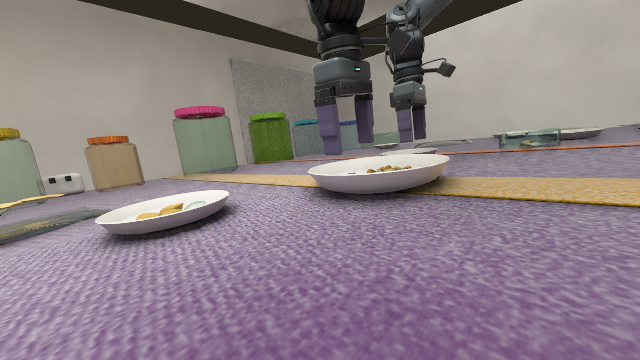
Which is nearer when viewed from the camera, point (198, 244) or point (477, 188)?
point (198, 244)

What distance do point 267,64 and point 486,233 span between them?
2184mm

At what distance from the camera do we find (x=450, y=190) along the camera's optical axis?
357mm

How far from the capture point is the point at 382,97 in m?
2.35

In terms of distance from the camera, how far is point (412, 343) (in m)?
0.12

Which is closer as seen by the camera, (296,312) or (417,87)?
(296,312)

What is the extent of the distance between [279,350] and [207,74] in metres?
1.94

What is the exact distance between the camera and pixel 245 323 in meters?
0.14

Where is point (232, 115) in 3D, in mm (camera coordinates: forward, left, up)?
(1841, 672, 495)

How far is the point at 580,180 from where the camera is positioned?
12.91 inches

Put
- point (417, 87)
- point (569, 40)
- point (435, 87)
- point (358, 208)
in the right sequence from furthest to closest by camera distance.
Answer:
1. point (435, 87)
2. point (569, 40)
3. point (417, 87)
4. point (358, 208)

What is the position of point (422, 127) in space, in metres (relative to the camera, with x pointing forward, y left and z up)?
(0.623, -0.266, 0.136)

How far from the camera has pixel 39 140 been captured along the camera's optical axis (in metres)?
1.14

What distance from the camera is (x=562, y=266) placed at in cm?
15.9

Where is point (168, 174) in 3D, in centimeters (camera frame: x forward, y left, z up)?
(153.3, 96.8, 3.5)

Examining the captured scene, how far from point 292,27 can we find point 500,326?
269.9 cm

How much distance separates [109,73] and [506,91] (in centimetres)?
252.7

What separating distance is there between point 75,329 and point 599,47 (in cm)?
235.8

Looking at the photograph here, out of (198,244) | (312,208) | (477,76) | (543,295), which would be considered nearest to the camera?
(543,295)

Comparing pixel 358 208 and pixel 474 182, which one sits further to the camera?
pixel 474 182

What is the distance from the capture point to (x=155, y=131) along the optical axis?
1476 millimetres

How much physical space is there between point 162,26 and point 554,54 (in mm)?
2482

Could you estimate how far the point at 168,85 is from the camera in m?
1.52
